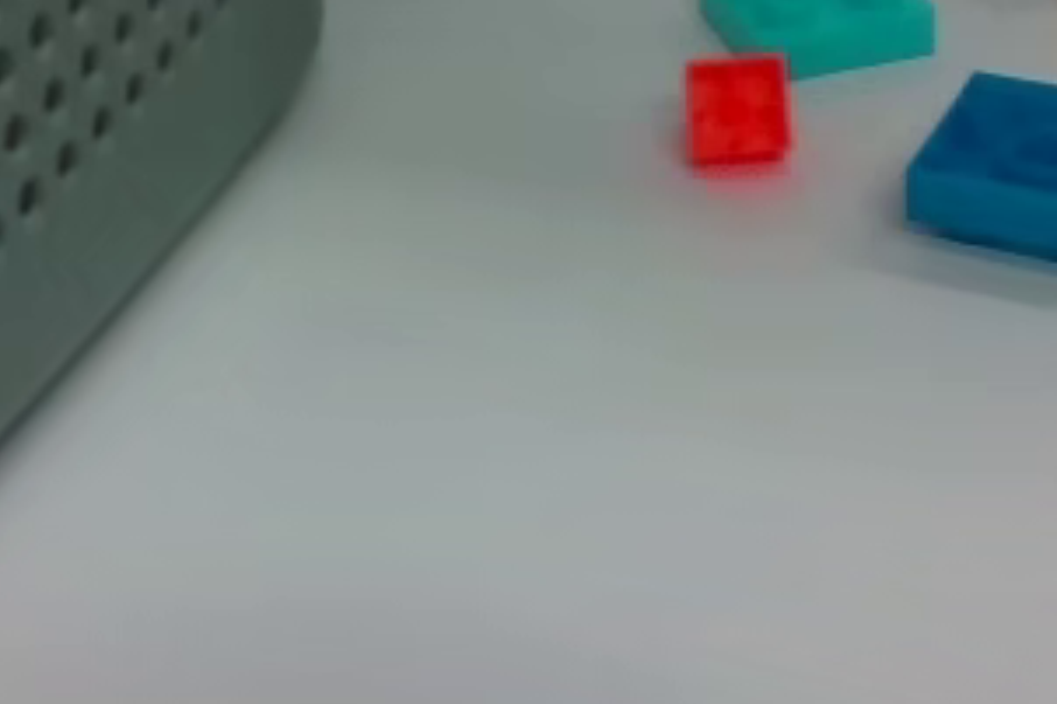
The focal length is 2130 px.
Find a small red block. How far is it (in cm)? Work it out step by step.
Location: (736, 96)
Edge pixels: (733, 56), (740, 161)
Size in the image = √((740 - 733)² + (161 - 56)²) = 105 px
True size ≈ 1.7 cm
Depth = focal length × true size / size in the image = 2130 × 1.7 / 105 = 34.5 cm
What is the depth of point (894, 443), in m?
0.29
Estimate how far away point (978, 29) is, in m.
0.38
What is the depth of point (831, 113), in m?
0.36
